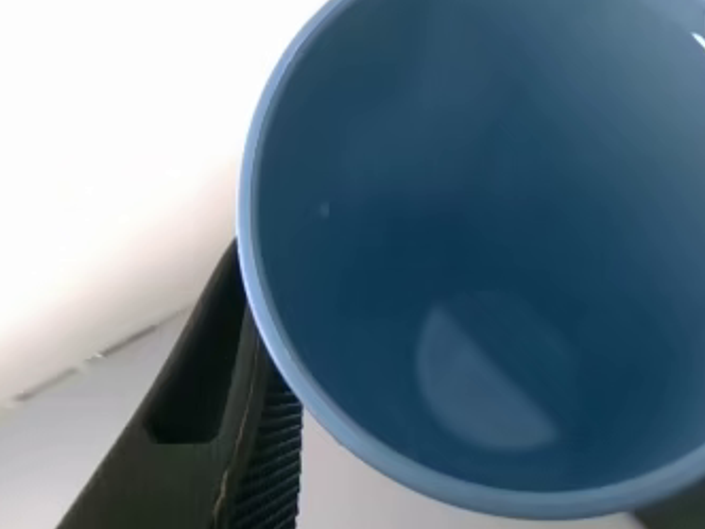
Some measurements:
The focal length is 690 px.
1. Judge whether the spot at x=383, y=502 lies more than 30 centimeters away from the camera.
yep
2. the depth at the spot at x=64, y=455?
55.4 centimeters
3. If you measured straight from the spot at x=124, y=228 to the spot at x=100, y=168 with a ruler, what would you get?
6.0 centimeters
